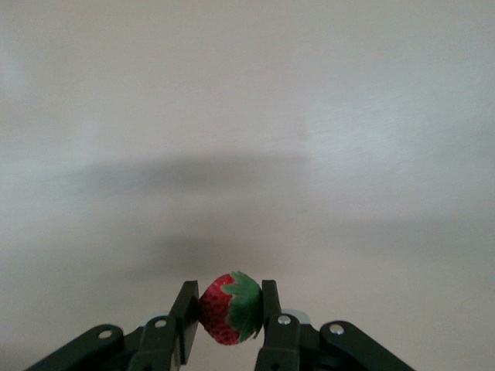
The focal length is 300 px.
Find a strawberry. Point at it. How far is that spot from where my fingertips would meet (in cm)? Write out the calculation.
Where the fingertips would meet: at (229, 295), depth ≈ 16.4 cm
Strawberry: at (230, 308), depth ≈ 13.7 cm
Ahead = object depth − fingertip depth = 13.7 − 16.4 = -2.7 cm
Right of the fingertips ≈ 0.2 cm
Down from the fingertips ≈ -0.4 cm
Total distance = √(ahead² + right² + down²) = √((-2.7)² + 0.2² + (-0.4)²) = 2.7 cm
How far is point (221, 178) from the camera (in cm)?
27.8
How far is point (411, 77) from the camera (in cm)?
25.7
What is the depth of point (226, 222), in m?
0.281
